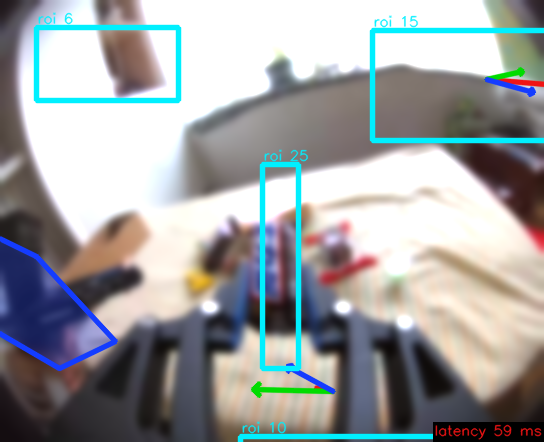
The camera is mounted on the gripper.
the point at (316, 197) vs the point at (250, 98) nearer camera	The point at (316, 197)
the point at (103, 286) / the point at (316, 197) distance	30.6 cm
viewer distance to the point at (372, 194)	27.7 cm
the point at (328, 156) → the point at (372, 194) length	53.7 cm
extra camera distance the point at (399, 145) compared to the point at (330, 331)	61.2 cm
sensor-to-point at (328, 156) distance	77.2 cm
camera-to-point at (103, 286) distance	12.2 cm
